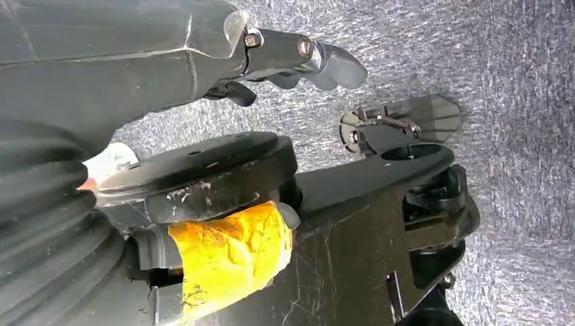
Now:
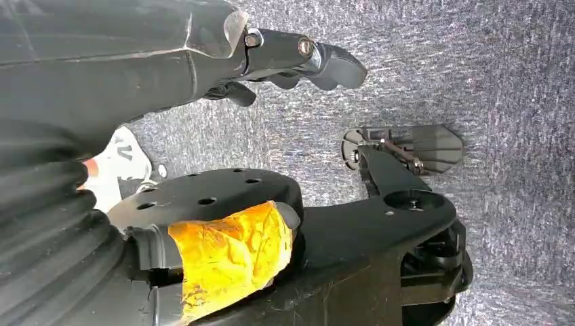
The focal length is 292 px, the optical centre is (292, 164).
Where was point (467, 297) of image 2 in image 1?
[485, 266]
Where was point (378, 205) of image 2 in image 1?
[375, 161]
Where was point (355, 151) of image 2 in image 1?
[353, 132]
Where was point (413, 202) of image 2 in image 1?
[412, 157]
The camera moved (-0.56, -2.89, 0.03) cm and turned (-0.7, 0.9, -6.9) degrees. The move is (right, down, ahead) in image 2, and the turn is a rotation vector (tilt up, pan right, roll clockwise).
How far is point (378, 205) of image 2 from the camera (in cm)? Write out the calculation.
In image 1: (375, 161)
Lens distortion: small
With the camera's turn undone = (375, 161) rotated by (0.7, -0.9, 6.9) degrees = (370, 167)
Disparity in y = 167 - 205 = -38 px
Pixels from centre = 167 - 164 = 3 px
Depth = (focal length * move down - pixels from centre * move ahead) / disparity = (292 * (-2.89) - 3 * 0.03) / (-38) = (-843.88 - 0.09) / (-38) = -843.97 / (-38) = 22.2 cm
